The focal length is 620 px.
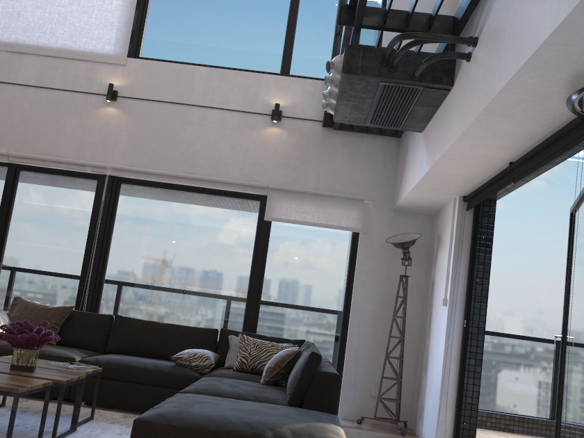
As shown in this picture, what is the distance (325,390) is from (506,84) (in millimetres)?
2019

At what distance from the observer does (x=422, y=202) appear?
5.57m

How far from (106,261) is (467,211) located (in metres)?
3.49

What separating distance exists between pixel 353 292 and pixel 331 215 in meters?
0.78

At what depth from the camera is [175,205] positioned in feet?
20.4

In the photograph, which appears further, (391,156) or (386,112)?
(391,156)

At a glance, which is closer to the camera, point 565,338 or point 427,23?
point 427,23

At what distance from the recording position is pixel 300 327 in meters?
6.03

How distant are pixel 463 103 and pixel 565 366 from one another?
7.32 ft

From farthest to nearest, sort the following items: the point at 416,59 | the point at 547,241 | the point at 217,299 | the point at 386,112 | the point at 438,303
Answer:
1. the point at 547,241
2. the point at 217,299
3. the point at 438,303
4. the point at 386,112
5. the point at 416,59

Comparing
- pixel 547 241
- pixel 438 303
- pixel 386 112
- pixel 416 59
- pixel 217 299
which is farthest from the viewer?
pixel 547 241

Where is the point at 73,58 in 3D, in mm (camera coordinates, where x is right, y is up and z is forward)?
(-2270, 1663, 6387)

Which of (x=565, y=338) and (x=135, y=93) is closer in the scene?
(x=565, y=338)

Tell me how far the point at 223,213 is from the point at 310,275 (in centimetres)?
108

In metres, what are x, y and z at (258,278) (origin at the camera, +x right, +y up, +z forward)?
(-0.33, -0.59, 6.07)

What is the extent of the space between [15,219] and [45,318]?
1.42 metres

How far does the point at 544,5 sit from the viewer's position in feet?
8.05

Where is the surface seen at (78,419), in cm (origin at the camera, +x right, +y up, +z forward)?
(-133, -125, 379)

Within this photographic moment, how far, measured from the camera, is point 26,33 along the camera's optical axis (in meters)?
6.43

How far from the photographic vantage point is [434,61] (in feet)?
13.1

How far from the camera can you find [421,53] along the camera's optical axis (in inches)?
158

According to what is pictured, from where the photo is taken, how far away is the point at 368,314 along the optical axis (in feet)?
19.6

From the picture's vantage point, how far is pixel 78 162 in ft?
20.3
